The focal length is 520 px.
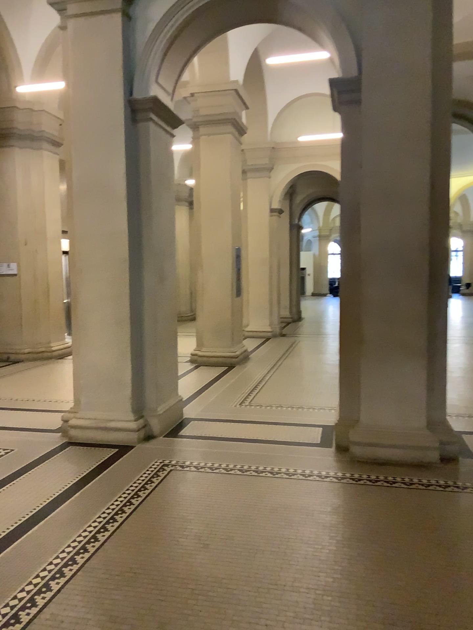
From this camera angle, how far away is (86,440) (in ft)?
15.8

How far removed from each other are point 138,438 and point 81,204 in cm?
225

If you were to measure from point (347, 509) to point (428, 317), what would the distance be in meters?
1.81

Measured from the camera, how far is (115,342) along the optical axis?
4953mm

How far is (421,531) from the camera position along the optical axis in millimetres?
3125

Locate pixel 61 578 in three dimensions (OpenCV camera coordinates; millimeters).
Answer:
(-891, 1385, 2678)

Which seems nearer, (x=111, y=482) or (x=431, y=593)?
(x=431, y=593)

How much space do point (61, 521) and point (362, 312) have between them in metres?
2.81

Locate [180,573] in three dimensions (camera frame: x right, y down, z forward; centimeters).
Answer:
(-29, 138, 272)

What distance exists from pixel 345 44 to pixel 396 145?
0.98 m

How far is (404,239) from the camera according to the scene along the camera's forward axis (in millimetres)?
4270

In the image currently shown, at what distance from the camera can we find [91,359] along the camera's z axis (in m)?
4.98

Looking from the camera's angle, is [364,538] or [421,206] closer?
[364,538]

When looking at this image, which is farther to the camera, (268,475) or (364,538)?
(268,475)

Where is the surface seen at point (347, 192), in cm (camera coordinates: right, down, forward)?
(94, -98, 440)

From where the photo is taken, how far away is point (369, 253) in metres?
4.40

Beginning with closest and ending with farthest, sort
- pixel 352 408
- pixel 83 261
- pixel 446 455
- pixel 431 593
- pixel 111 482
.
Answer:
pixel 431 593
pixel 111 482
pixel 446 455
pixel 352 408
pixel 83 261

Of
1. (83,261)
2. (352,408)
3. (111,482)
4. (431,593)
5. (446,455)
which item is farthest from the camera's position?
(83,261)

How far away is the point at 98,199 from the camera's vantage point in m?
4.88

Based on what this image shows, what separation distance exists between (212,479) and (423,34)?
384cm

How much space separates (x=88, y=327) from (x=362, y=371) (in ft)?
8.33

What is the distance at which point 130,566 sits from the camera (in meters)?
2.79

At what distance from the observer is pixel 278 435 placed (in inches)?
192
